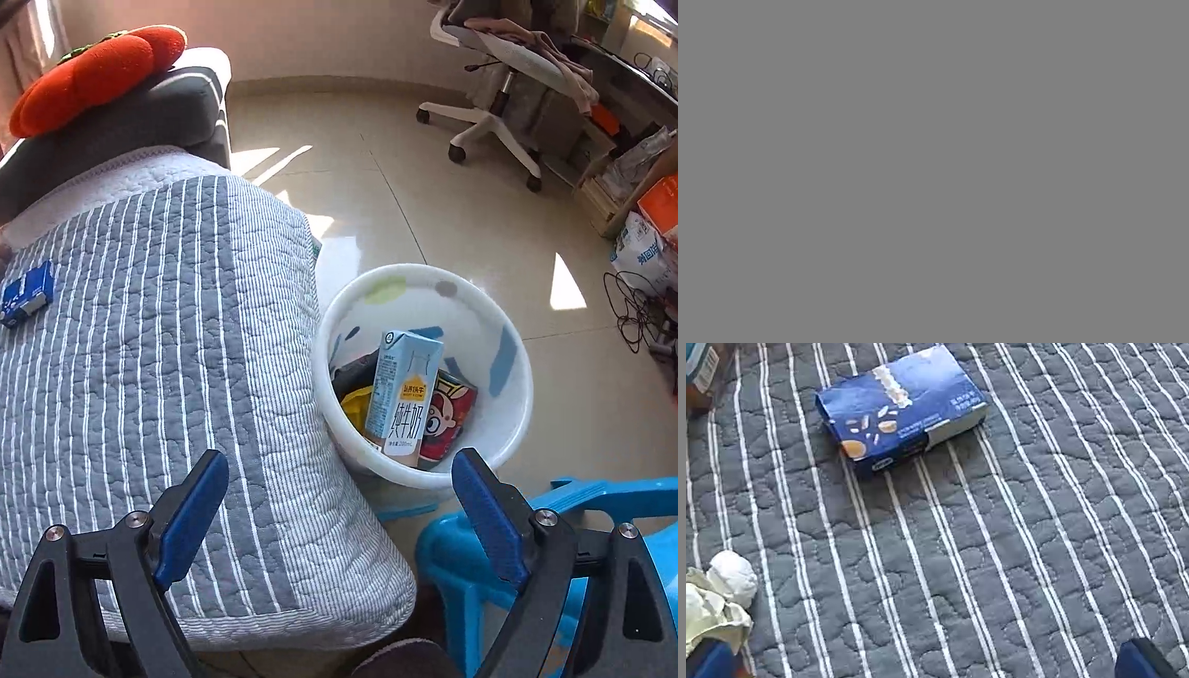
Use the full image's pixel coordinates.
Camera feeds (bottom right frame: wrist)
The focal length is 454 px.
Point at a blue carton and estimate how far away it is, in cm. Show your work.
Position in the image: (903, 410)
Edges: (833, 437), (968, 377)
Apparent size = sqrt((968 - 833)**2 + (437 - 377)**2) = 148 px
Real size ~ 9.1 cm
Distance from the camera = focal length * real size / apparent size = 454 * 9.1 / 148 = 27.9 cm
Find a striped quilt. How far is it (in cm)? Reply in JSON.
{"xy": [1017, 613], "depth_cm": 23.9}
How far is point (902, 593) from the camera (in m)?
0.24
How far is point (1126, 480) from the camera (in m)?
0.27
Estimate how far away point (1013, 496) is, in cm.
26.9
